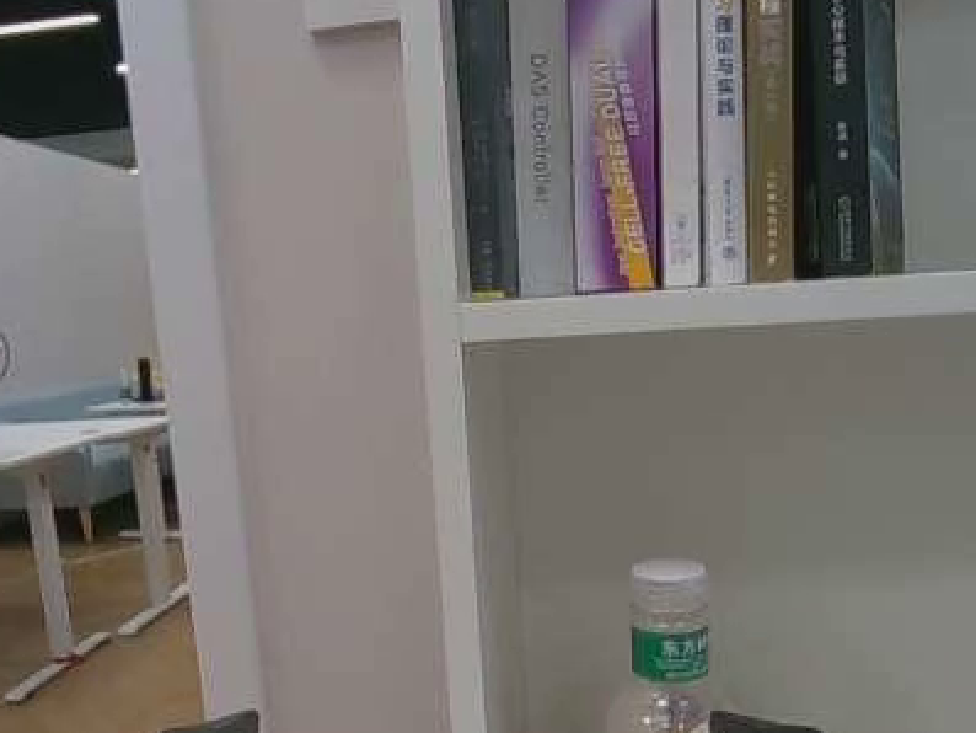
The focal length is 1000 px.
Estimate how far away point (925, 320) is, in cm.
65.4
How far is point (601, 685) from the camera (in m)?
0.743
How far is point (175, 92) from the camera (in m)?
0.697
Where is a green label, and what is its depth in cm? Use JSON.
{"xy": [665, 655], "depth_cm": 50.4}
